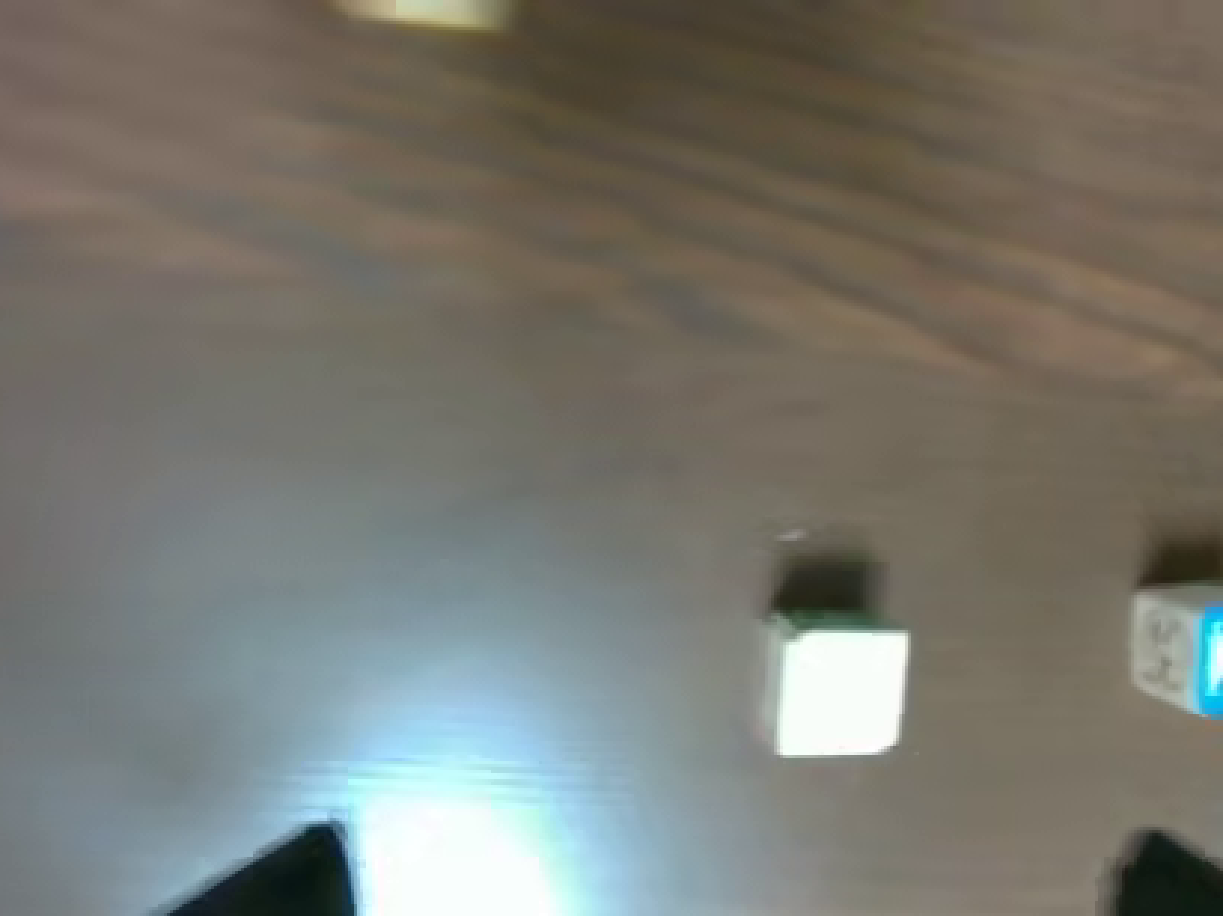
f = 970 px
true width of the cream cube located at (837, 655)	3.4 cm
depth of the cream cube located at (837, 655)	24.6 cm
